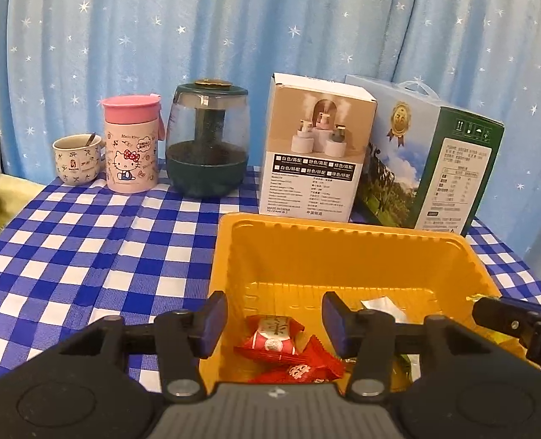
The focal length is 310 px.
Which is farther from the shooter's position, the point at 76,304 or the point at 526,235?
the point at 526,235

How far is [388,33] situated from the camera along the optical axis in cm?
54.1

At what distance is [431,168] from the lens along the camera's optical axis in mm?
333

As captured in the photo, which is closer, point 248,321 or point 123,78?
point 248,321

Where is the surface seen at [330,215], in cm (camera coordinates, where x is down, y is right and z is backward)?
(-0.6, 8.7, -44.9)

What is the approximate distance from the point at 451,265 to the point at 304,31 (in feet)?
1.88

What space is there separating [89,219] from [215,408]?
394 millimetres

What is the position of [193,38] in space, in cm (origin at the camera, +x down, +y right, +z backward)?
(-40.0, -17.1, -59.7)

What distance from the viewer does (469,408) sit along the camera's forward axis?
0.148ft

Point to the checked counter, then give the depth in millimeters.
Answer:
[74,250], 316 millimeters

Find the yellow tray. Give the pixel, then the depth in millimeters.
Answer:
(285, 224), 293 millimeters

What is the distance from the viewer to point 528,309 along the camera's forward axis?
129 mm

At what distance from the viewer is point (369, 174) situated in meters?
0.46

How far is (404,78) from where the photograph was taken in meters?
0.59

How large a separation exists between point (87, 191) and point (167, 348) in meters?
0.44

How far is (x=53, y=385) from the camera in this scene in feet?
0.17

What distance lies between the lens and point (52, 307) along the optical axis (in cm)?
24.3

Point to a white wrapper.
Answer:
[381,307]

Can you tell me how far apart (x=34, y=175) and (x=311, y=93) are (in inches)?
39.73

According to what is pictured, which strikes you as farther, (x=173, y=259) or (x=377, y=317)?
(x=173, y=259)
